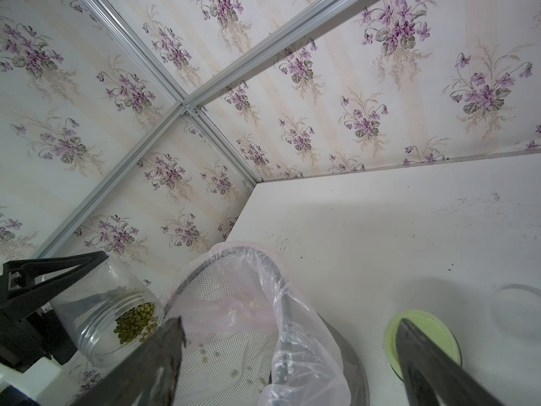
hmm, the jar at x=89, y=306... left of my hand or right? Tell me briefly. Left for the jar at x=89, y=306.
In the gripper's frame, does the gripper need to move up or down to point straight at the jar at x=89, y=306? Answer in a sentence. It's down.
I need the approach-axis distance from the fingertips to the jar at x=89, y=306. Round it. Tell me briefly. 0.09 m forward.
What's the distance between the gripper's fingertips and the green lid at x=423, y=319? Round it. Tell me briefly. 0.28 m.
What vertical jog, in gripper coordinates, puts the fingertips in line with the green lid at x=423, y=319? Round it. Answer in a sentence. Move 0.17 m down.
